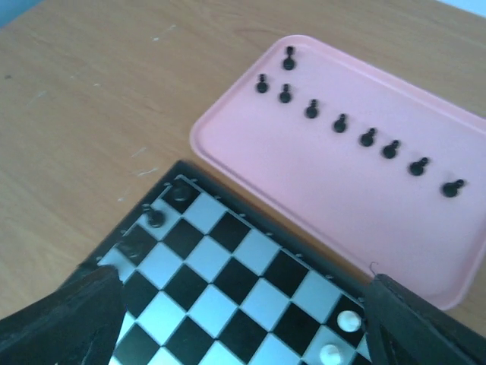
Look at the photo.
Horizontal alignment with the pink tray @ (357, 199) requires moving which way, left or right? right
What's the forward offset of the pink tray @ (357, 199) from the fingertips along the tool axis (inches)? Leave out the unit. 7.7
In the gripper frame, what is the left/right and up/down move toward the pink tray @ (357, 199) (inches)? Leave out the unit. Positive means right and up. 4.4, -3.0
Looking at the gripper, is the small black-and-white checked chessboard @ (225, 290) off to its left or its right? left
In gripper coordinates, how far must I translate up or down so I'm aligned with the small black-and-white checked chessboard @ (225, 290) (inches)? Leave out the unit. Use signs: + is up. -5.0
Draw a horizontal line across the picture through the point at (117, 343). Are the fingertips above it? yes
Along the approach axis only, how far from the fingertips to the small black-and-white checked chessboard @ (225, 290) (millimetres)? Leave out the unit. 122
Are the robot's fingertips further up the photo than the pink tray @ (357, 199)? no
